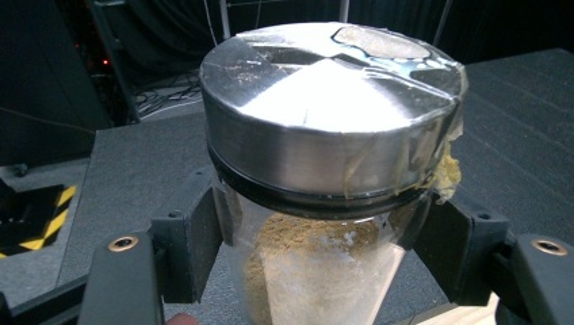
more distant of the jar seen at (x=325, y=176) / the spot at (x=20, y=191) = spot at (x=20, y=191)
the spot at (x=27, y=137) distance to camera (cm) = 130.8
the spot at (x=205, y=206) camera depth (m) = 0.080
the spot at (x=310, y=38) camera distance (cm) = 7.7
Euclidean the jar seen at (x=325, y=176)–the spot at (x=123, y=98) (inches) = 65.4
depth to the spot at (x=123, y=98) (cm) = 146.0
